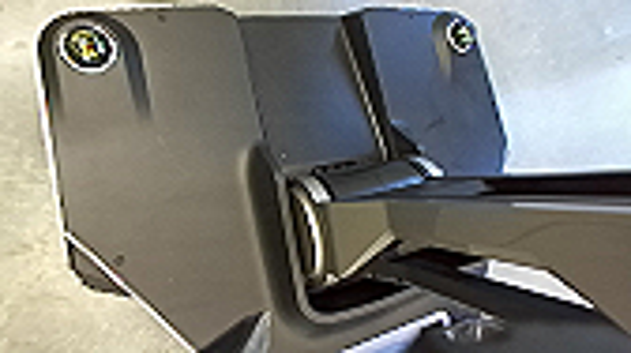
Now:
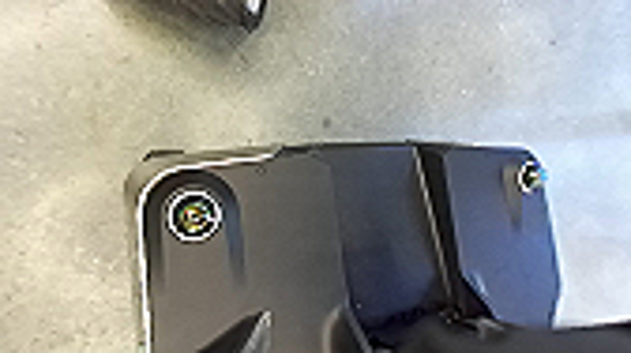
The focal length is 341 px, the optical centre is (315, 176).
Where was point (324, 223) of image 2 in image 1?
[233, 66]
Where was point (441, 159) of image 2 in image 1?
[362, 21]
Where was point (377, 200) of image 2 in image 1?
[299, 63]
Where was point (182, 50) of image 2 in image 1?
out of view
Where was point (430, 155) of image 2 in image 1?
[352, 21]
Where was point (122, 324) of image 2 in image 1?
hidden
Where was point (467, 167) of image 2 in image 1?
[389, 24]
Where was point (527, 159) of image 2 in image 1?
[455, 17]
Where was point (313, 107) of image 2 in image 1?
hidden
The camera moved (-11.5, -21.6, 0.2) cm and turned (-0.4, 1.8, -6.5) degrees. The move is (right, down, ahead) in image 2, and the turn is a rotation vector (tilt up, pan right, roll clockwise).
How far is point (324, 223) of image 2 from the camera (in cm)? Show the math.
Match in image 1: (233, 66)
Lens distortion: small
Corrected for the turn = (233, 66) rotated by (0.4, -1.8, 6.5) degrees = (235, 53)
Shift in y = 53 - 223 = -170 px
Pixels from centre = 53 - 176 = -123 px
Depth = (focal length * move down - pixels from centre * move ahead) / shift = (341 * (-21.6) - (-123) * 0.2) / (-170) = (-7365.6 - (-24.6)) / (-170) = -7341 / (-170) = 43.2 cm
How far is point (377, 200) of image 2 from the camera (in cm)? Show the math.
Match in image 1: (299, 63)
Lens distortion: small
Corrected for the turn = (299, 63) rotated by (0.4, -1.8, 6.5) degrees = (301, 59)
Shift in y = 59 - 200 = -141 px
Pixels from centre = 59 - 176 = -117 px
Depth = (focal length * move down - pixels from centre * move ahead) / shift = (341 * (-21.6) - (-117) * 0.2) / (-141) = (-7365.6 - (-23.4)) / (-141) = -7342.2 / (-141) = 52.1 cm
